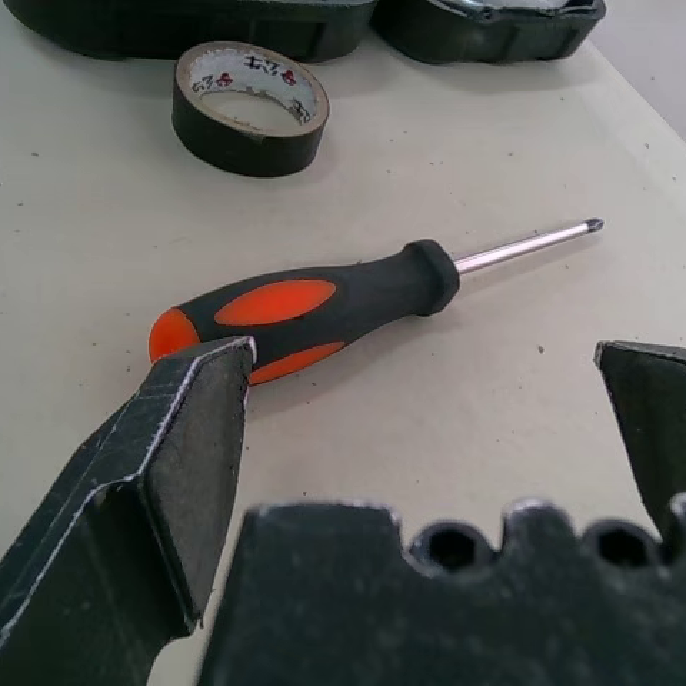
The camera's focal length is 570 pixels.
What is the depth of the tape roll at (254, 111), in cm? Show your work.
Actual size: about 4.9 cm
Edge pixels: (174, 91), (322, 128)
Size in pixels = sqrt((322 - 174)^2 + (128 - 91)^2) = 153 px
Distance = focal length * actual size / size in pixels = 570 * 4.9 / 153 = 18.3 cm
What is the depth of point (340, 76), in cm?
24.4
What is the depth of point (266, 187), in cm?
19.4
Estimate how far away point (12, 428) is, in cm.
12.6
